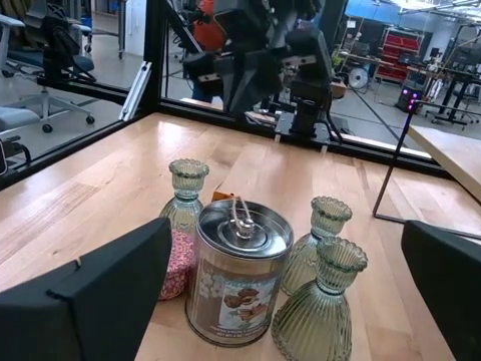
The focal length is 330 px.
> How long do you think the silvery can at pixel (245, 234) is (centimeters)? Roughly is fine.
Approx. 11 cm
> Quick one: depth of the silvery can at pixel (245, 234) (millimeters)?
Approx. 231 mm
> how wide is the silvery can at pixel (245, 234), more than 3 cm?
Yes
